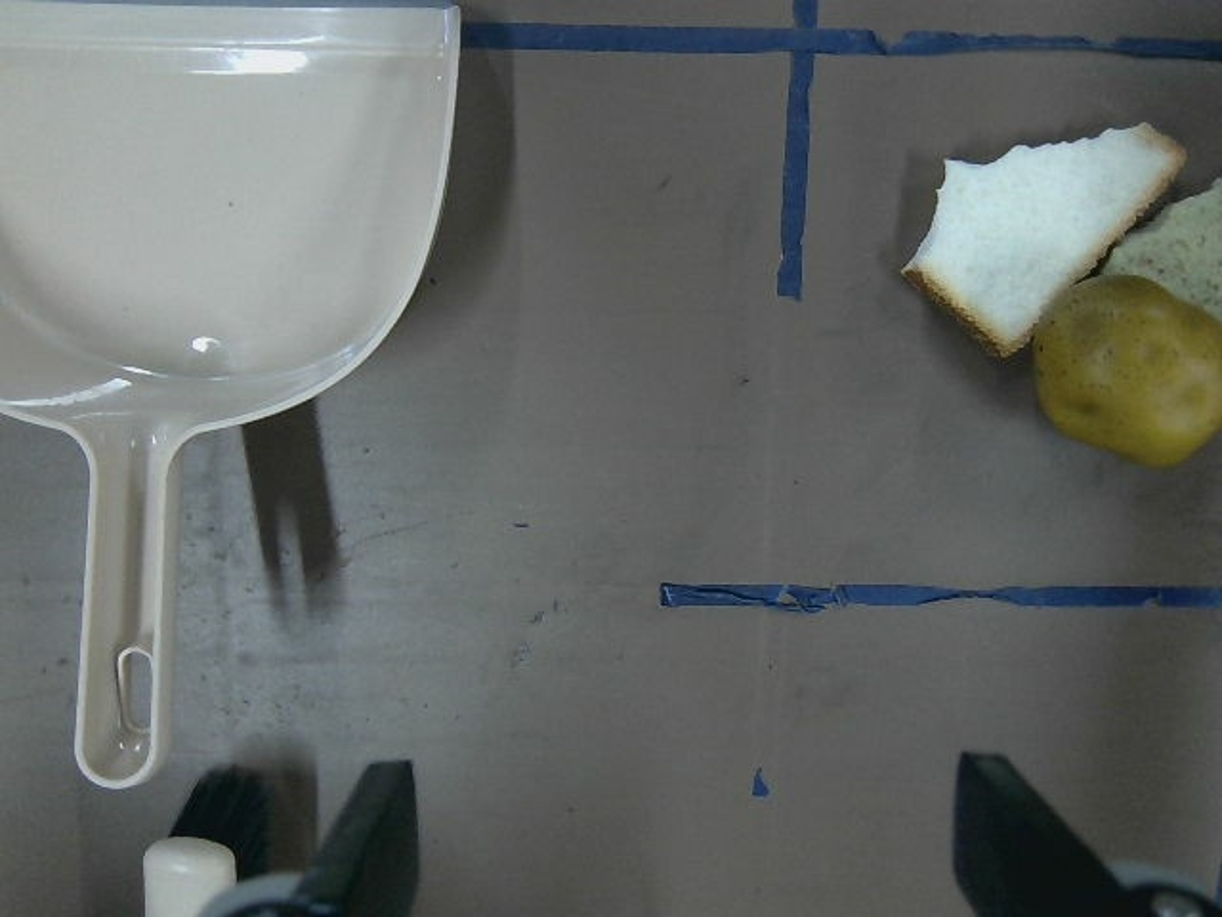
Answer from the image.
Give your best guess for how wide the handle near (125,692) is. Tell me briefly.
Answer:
It measures about 3.0 centimetres.
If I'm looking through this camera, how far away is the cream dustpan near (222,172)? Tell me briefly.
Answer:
I'd estimate 36.8 centimetres.
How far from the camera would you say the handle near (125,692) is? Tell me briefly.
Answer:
Maybe 32.2 centimetres.
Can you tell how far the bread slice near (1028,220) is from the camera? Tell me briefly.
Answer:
It's about 36.7 centimetres away.
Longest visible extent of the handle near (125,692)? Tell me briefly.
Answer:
Maybe 12.9 centimetres.
